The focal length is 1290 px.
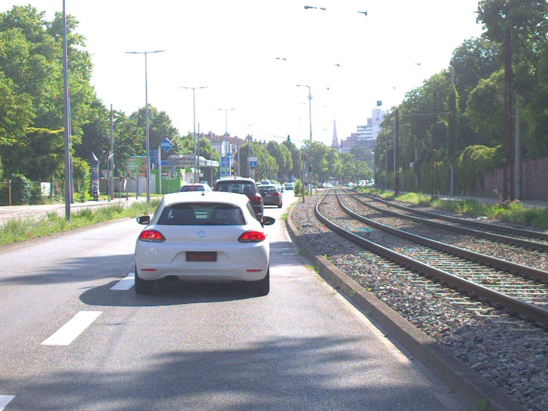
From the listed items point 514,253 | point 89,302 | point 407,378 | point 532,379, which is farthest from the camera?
point 514,253

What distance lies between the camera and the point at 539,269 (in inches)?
734

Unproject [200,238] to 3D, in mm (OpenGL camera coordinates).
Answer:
(-915, -412, -16009)

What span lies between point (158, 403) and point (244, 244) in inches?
300

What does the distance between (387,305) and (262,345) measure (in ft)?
8.62

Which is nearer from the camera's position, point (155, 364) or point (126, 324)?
point (155, 364)

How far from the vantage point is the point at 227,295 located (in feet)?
53.2

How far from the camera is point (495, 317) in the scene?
12520 millimetres

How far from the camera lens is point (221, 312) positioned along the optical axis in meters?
14.1

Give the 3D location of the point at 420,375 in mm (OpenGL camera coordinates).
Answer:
(1103, -1268, -9722)

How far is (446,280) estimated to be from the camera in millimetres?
16452

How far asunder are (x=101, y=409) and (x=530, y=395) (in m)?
2.74

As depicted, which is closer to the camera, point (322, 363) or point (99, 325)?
point (322, 363)

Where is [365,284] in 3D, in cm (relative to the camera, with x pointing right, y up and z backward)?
(115, -98, -1623)

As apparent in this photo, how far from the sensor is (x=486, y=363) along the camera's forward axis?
9458mm

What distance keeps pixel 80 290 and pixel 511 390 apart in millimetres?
9473

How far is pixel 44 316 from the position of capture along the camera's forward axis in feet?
44.3

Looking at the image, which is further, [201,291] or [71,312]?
[201,291]

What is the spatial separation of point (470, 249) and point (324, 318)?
35.8 ft

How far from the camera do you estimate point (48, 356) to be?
417 inches

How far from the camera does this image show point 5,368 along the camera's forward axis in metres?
9.84

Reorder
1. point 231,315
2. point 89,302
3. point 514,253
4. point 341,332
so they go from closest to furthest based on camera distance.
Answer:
point 341,332 < point 231,315 < point 89,302 < point 514,253

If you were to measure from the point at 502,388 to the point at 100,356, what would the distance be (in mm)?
3752
